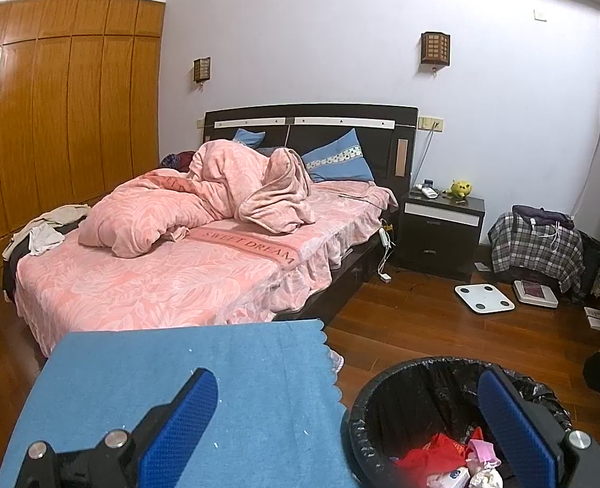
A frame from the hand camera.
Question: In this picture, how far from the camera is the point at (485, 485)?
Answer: 315 millimetres

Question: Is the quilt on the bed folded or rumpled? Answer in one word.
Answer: Rumpled

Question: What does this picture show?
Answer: A bedroom with a wooden floor, a bed with pink bedding, a dark nightstand, and a blue-covered surface and a lined trash bin in front of a robot gripper.

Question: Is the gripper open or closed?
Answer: The gripper is open.

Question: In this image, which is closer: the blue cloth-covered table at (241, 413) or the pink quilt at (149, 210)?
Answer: the blue cloth-covered table

